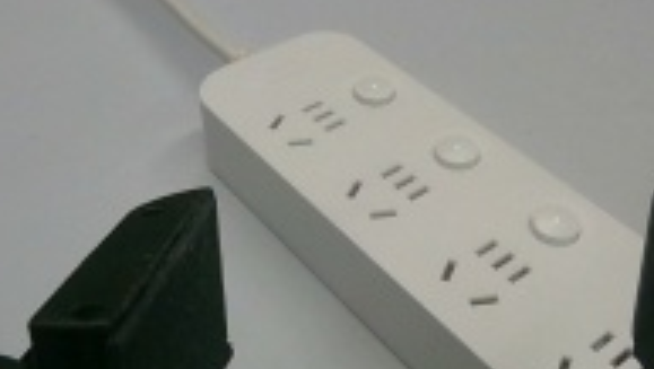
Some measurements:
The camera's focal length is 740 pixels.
- How far back from the lens is the strip located at (x=462, y=258)?
- That's 8.1 inches.
- How far back from the lens is the spot at pixel (x=360, y=238)?
- That's 8.4 inches.
- How far back from the lens is the spot at pixel (x=574, y=5)?
- That's 14.7 inches.
